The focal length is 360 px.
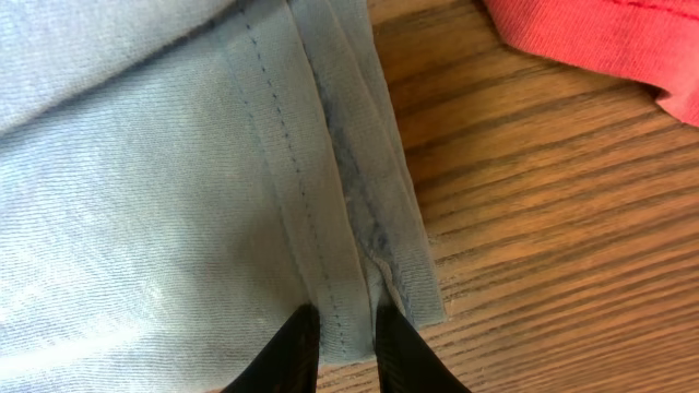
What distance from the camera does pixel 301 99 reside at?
0.077m

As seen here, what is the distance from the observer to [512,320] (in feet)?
0.337

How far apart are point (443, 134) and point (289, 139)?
0.116 ft

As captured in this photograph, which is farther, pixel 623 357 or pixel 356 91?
pixel 623 357

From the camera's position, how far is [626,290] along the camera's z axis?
0.330ft

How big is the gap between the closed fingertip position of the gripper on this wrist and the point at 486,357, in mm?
47

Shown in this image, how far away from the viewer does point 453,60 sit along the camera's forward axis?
77 mm

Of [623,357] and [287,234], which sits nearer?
[287,234]

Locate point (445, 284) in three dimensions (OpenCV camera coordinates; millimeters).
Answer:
(27, 25, 97)

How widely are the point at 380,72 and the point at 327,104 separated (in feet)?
0.044

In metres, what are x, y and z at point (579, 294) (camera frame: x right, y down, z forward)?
(0.067, 0.028, 0.100)

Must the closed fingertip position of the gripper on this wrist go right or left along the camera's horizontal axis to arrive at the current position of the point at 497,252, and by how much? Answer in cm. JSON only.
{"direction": "right", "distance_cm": 4.1}

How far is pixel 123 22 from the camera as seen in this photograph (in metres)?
0.068

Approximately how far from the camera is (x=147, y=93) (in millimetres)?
76

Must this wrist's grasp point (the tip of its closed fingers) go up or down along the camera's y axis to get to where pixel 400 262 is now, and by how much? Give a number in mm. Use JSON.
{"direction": "up", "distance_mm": 17}

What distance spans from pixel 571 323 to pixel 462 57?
0.084 meters

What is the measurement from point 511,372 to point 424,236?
5.9 centimetres

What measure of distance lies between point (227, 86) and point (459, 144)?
5.4cm

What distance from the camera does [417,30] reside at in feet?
0.243

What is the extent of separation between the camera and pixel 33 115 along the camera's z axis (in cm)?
7.5

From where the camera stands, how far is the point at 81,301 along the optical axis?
9.2 cm

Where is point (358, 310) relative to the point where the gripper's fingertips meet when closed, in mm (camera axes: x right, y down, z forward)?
(4, -4, 1)

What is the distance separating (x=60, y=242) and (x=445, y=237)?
9.6 centimetres

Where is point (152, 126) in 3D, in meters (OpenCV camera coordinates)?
(-0.043, -0.015, 0.078)
